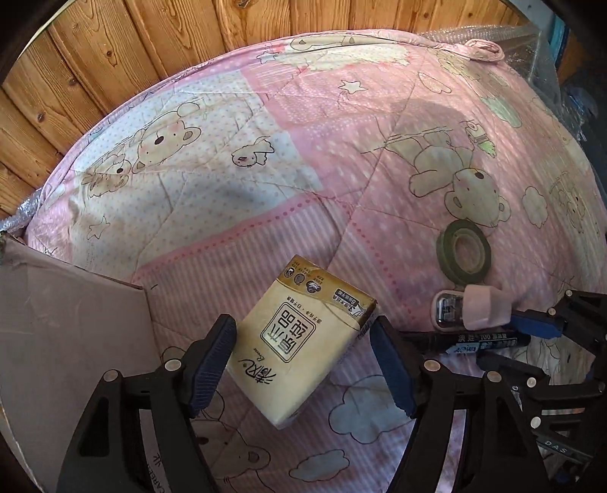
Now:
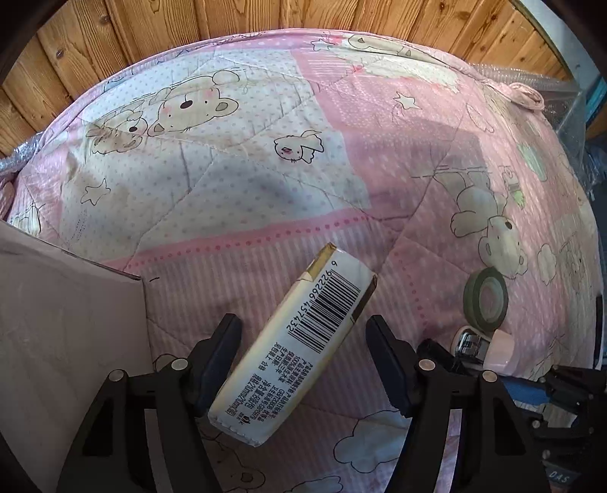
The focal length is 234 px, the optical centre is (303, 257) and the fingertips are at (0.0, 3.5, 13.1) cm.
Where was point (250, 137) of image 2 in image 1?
[214, 155]
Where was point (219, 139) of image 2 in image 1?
[188, 163]
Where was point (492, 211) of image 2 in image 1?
[457, 165]
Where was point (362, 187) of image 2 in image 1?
[312, 173]
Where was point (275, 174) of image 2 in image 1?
[234, 180]
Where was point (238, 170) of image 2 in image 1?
[206, 185]
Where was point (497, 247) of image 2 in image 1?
[469, 198]
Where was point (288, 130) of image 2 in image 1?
[244, 141]
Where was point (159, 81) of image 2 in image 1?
[133, 125]
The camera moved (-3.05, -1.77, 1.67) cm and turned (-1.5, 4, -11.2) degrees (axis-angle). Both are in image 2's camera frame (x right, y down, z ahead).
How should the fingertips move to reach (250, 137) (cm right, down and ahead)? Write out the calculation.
Same point in image 1: (214, 155)
Lens distortion: too large to triangulate
Estimated depth ≈ 14.5 cm
Right of the camera ≈ -3.6 cm
Down from the camera ≈ -8.4 cm
From the fingertips = (right, down, depth) − fingertips = (-3.6, -8.4, 14.5) − (0.0, 3.5, 13.1) = (-3.6, -11.9, 1.4) cm
Is that point where the fingertips would close? no
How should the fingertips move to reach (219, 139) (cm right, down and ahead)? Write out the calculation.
Same point in image 1: (188, 163)
Lens distortion: too large to triangulate
Estimated depth ≈ 14.3 cm
Right of the camera ≈ -6.0 cm
Down from the camera ≈ -8.4 cm
From the fingertips = (right, down, depth) − fingertips = (-6.0, -8.4, 14.3) − (0.0, 3.5, 13.1) = (-6.0, -11.9, 1.2) cm
Is that point where the fingertips would close? no
